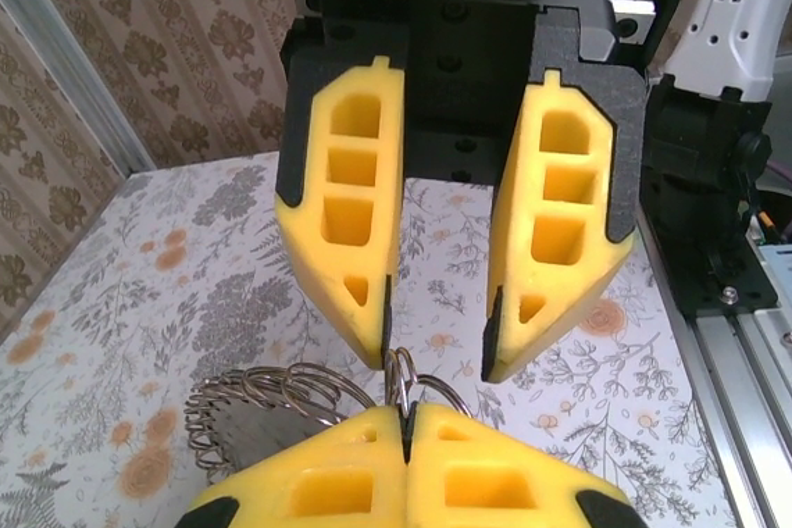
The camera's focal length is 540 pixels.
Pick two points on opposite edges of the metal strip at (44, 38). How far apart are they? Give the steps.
Actual size ~ 5.3 cm
Edge pixels: (33, 46), (65, 25)
Size in pixels = sqrt((65 - 33)**2 + (46 - 25)**2) = 38 px
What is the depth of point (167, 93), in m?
0.820
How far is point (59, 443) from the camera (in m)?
0.491
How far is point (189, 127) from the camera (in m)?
0.859
